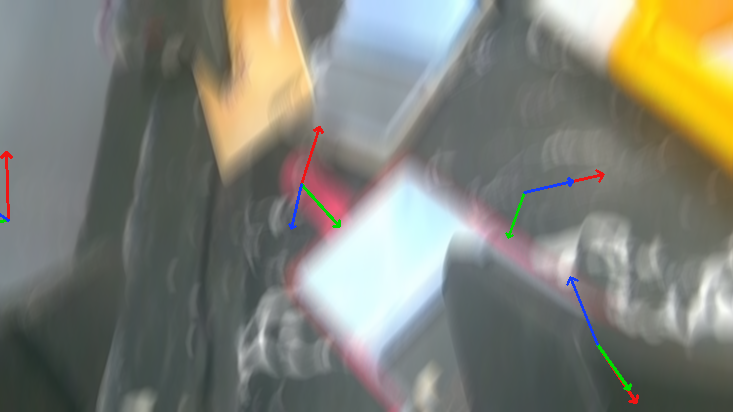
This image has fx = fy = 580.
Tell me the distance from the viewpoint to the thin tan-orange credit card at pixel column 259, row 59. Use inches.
It's 7 inches away.

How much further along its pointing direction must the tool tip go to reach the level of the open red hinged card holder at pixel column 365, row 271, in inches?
The open red hinged card holder at pixel column 365, row 271 is 3 inches ahead.

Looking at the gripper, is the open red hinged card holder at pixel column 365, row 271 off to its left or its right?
Right, no doubt.

